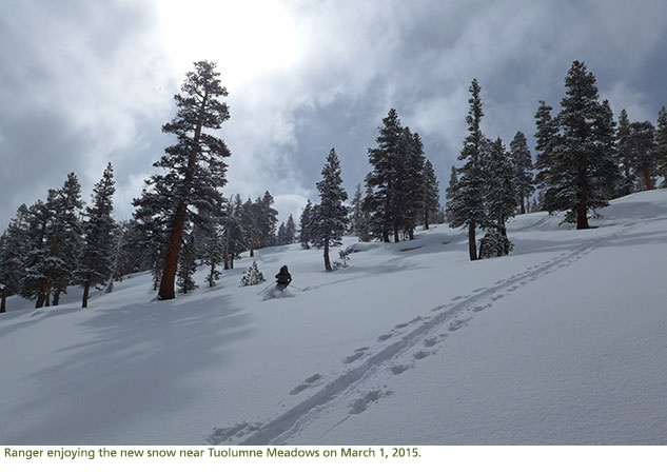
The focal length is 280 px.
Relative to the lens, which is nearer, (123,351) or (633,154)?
(123,351)

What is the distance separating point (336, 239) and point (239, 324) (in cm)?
1886

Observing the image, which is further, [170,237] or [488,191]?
[488,191]

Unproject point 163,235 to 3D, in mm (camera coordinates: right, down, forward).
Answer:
(-8703, -81, 14289)

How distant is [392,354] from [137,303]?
1312 centimetres

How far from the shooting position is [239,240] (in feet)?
142

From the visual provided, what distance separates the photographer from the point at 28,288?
24.6 metres

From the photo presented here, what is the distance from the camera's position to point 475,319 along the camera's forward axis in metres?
4.61

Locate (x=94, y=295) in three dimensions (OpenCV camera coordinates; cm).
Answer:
(-3253, 795, 3788)

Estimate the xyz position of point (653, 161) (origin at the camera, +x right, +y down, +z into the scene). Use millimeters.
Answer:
(45680, -10744, 39719)

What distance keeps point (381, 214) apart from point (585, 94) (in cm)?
1974

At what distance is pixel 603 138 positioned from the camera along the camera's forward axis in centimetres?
2253

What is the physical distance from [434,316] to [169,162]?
14697 millimetres

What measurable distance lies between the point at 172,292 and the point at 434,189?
4841 cm

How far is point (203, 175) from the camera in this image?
14.7 metres

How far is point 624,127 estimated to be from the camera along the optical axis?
133ft

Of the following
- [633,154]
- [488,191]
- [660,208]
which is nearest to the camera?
[488,191]

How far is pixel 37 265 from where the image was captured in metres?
24.4

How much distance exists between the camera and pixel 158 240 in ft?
46.2

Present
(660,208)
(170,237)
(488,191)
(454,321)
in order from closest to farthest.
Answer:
(454,321), (170,237), (488,191), (660,208)

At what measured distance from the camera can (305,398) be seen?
2.72 m

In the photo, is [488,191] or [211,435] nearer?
[211,435]

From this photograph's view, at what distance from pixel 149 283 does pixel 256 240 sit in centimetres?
3353
